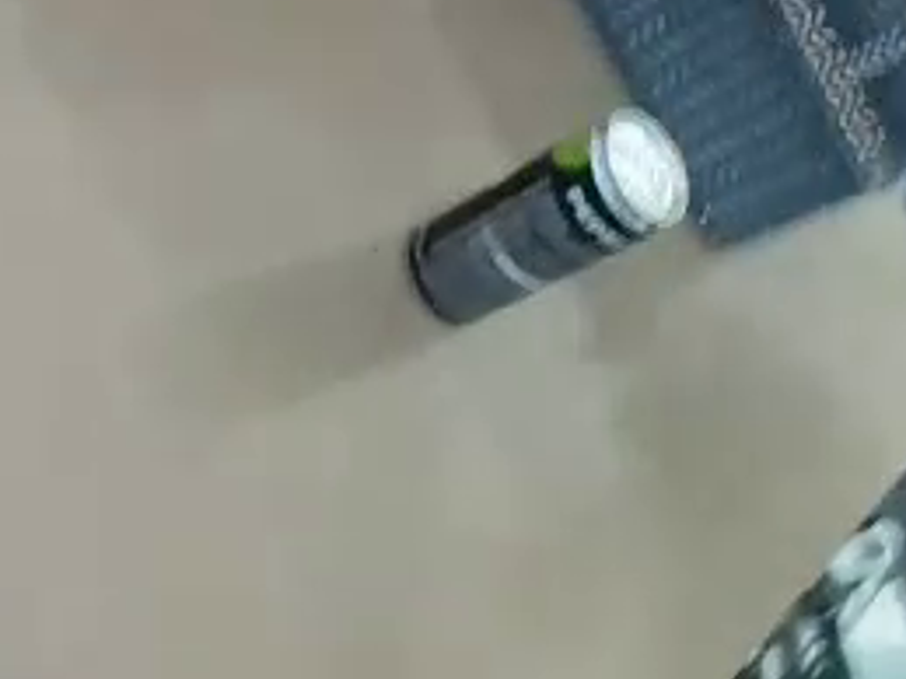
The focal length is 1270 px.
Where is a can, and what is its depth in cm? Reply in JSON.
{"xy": [606, 190], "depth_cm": 54.1}
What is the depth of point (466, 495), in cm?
60.6
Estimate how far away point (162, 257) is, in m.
0.509
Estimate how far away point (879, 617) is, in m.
1.099
